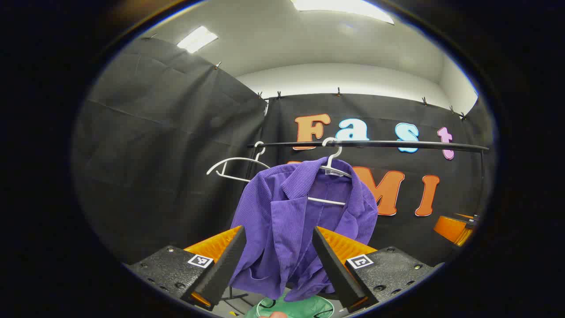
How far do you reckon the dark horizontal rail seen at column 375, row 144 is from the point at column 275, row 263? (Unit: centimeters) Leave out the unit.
46

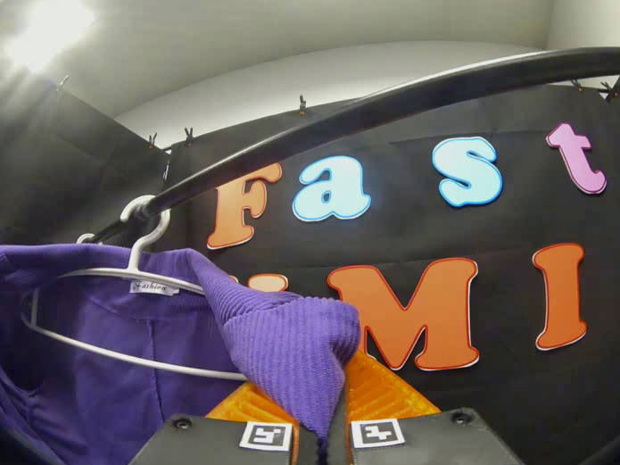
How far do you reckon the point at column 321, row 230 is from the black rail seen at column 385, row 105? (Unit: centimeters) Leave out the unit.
70

